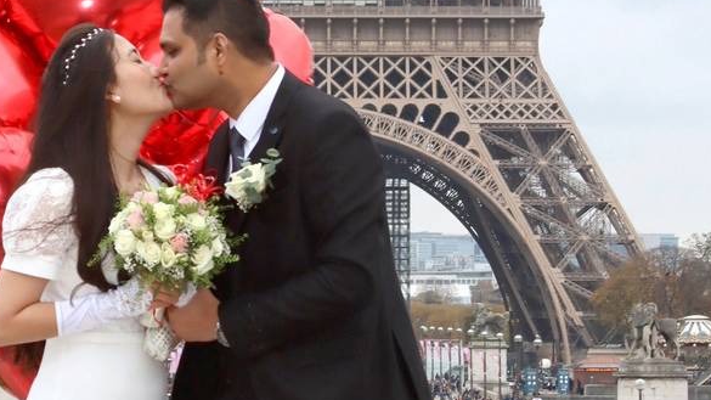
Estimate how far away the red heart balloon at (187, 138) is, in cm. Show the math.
Edge pixels: (142, 156), (221, 114)
Physical size ≈ 32.1 cm
Size in pixels = √((221 - 142)² + (156 - 114)²) = 89 px
Focal length ≈ 1860 px
Depth = focal length · physical size / size in pixels = 1860 · 32.1 / 89 = 670.9 cm
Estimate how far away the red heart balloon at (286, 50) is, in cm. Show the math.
Edge pixels: (265, 9), (312, 83)
Physical size ≈ 33.0 cm
Size in pixels = √((312 - 265)² + (83 - 9)²) = 88 px
Depth = focal length · physical size / size in pixels = 1860 · 33.0 / 88 = 697.5 cm
